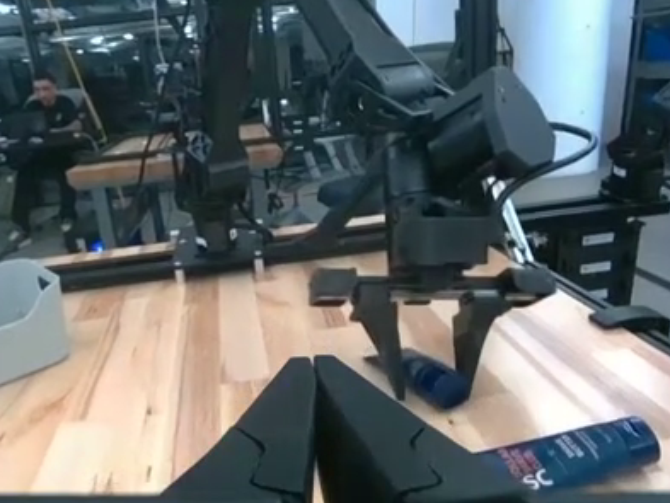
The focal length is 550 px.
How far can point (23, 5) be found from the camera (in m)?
3.734

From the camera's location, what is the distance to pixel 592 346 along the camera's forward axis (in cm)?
50.1

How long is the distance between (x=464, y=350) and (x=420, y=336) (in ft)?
0.330

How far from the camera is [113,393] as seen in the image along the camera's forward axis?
46.2cm

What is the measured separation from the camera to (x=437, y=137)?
16.88 inches

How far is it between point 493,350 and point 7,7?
4473mm

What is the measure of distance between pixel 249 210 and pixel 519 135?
443 mm

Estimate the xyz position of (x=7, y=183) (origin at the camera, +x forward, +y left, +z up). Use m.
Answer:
(3.693, 2.332, 0.492)

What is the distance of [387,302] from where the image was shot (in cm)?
42.7

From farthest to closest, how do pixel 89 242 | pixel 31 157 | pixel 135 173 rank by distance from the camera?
pixel 31 157 > pixel 89 242 > pixel 135 173

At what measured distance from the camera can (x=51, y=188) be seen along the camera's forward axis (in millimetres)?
3684

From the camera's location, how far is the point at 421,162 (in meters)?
0.439

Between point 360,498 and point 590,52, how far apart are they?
4371 mm

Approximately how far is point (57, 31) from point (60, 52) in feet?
0.453

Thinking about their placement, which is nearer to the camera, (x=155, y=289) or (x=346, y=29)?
(x=346, y=29)

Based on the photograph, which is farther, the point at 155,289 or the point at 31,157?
the point at 31,157

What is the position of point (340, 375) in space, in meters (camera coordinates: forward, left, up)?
(0.095, -0.001, -0.021)

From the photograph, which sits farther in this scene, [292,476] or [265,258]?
[265,258]

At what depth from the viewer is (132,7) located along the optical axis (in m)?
3.943

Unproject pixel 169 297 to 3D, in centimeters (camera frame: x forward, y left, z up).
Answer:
(67.0, 20.7, -5.7)

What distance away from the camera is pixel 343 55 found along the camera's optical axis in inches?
18.45

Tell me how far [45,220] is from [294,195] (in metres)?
1.982

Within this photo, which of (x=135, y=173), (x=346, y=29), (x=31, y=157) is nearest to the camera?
(x=346, y=29)
